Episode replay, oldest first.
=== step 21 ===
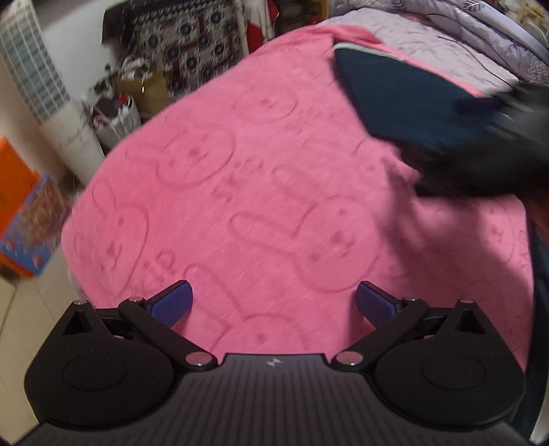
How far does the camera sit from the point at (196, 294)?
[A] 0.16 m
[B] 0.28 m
[A] 0.16 m
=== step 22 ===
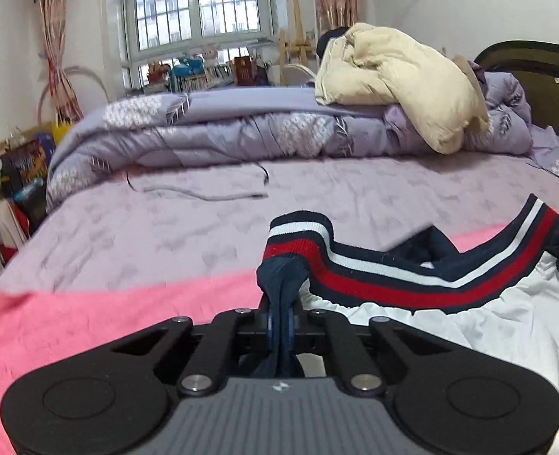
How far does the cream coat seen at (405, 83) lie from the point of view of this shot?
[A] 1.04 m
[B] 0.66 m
[B] 0.66 m
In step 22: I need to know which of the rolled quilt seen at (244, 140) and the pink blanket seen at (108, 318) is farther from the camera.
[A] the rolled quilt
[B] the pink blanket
[A] the rolled quilt
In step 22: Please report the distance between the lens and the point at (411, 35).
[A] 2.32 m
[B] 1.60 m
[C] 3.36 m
[B] 1.60 m
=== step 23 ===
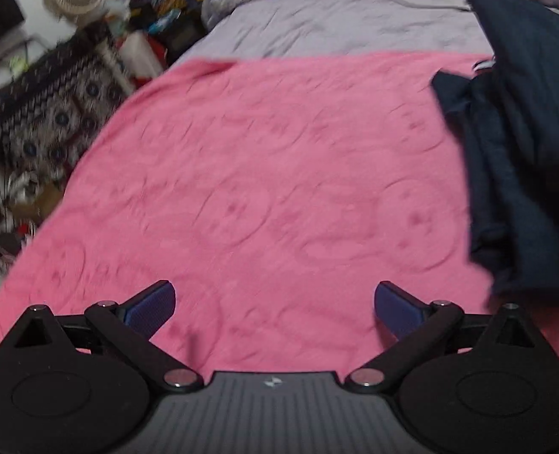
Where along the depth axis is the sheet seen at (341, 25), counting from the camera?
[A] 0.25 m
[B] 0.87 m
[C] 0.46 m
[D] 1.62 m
[C] 0.46 m
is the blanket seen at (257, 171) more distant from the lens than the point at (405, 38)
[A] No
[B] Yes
[A] No
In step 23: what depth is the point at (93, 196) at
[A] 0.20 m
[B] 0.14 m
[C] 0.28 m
[C] 0.28 m
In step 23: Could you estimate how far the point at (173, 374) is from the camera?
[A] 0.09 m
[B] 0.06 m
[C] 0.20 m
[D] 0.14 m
[B] 0.06 m
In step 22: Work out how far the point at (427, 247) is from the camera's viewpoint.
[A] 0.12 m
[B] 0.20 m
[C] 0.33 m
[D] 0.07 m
[C] 0.33 m
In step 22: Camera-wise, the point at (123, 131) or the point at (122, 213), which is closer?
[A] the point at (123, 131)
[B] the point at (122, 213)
[B] the point at (122, 213)
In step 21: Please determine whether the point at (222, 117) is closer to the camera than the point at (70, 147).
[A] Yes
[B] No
[A] Yes
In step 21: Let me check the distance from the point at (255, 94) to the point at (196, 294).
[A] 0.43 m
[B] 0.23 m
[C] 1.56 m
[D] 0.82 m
[B] 0.23 m
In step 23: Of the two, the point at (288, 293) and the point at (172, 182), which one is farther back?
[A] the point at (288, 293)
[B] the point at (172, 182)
[B] the point at (172, 182)
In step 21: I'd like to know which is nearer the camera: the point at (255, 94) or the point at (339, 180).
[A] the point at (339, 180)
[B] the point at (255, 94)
[A] the point at (339, 180)
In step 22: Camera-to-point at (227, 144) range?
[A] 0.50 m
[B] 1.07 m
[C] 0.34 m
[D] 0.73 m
[D] 0.73 m
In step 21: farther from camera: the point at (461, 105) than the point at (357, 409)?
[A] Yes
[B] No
[A] Yes
